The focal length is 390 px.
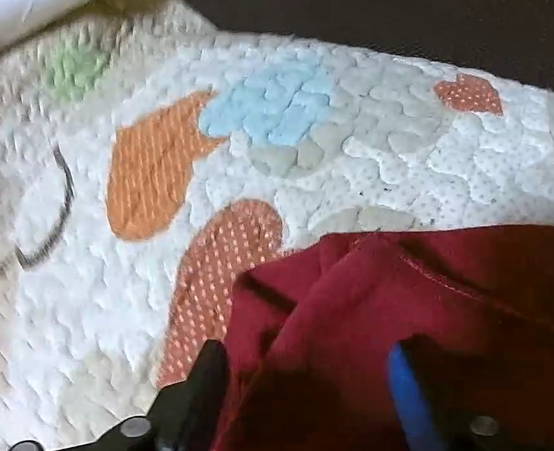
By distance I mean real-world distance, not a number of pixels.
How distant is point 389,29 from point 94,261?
24.3 cm

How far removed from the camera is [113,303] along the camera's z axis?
0.661 feet

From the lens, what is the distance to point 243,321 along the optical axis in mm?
150

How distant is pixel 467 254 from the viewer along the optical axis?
13.6cm

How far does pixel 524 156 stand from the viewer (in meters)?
0.164

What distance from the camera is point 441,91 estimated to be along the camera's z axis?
20.3 centimetres

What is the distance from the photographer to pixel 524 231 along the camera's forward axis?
0.440 ft

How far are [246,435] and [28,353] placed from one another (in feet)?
0.575

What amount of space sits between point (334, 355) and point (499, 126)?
14.7cm

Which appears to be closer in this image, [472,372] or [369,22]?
[472,372]

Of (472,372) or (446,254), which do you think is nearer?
(472,372)

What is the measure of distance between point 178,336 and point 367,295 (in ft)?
0.324

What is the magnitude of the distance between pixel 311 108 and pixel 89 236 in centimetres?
15.8

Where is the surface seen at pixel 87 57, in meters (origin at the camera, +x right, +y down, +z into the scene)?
(-0.196, -0.174, 0.348)

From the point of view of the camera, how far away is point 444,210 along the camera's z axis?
0.535 feet

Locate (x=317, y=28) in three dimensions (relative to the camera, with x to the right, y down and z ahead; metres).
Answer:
(0.029, -0.151, 0.275)

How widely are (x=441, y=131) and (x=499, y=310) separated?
106 mm

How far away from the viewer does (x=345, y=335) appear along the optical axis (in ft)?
0.408

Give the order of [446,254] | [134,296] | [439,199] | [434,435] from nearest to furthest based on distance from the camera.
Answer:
[434,435]
[446,254]
[439,199]
[134,296]

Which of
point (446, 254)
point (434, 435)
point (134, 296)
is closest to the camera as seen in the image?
point (434, 435)

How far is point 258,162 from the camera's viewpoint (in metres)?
0.212

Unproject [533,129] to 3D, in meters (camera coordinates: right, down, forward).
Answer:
(0.133, -0.053, 0.172)

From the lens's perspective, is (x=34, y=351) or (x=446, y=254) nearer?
(x=446, y=254)
